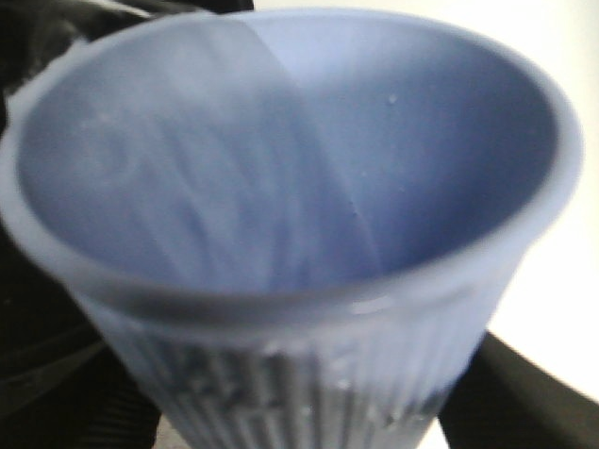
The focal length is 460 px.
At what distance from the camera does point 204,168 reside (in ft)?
0.368

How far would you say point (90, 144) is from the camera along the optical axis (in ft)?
0.281

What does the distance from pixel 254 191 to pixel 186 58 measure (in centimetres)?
3.7

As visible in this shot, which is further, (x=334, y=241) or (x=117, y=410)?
(x=334, y=241)

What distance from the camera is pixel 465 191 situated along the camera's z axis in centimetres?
9.1

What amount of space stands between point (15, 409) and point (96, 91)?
0.056 metres

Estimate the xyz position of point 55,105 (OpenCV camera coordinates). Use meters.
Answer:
(-0.042, -0.020, 0.079)

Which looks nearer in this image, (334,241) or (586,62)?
(334,241)

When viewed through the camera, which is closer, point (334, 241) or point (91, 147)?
point (91, 147)

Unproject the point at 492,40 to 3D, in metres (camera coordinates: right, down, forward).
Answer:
(0.129, -0.123, 0.307)

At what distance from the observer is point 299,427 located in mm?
65

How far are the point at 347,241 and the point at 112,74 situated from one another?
0.073 meters

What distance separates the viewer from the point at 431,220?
0.340 feet

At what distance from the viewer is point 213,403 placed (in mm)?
62

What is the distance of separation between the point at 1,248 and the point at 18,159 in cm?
13.9

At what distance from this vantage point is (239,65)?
105 millimetres

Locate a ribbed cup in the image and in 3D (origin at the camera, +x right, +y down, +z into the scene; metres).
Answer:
(291,214), at (-0.002, -0.003, 0.128)

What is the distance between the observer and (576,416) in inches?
2.72
